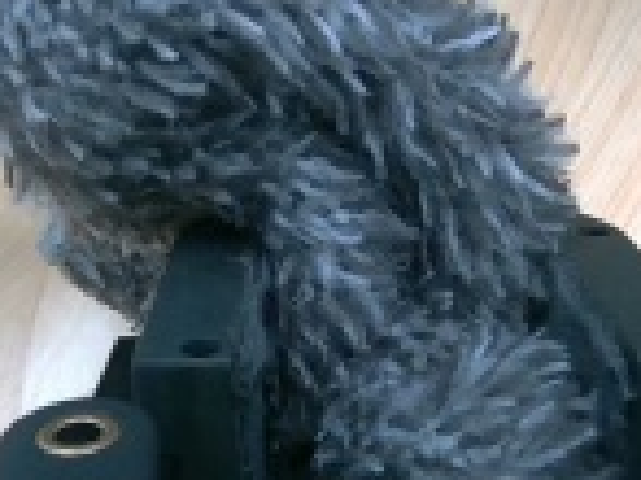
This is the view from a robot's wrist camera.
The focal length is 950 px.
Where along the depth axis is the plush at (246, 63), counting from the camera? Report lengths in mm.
91 millimetres

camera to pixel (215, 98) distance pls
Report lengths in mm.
92 millimetres

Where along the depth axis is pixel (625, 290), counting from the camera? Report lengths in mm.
89 millimetres

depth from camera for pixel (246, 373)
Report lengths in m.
0.082 metres

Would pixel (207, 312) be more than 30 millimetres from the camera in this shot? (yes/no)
yes

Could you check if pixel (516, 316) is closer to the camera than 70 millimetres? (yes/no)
no

